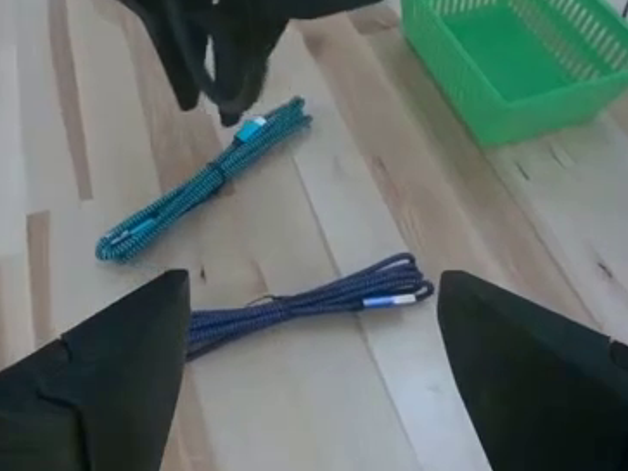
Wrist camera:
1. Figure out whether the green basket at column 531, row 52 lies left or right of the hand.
right
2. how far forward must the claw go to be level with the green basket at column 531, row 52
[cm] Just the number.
33.4
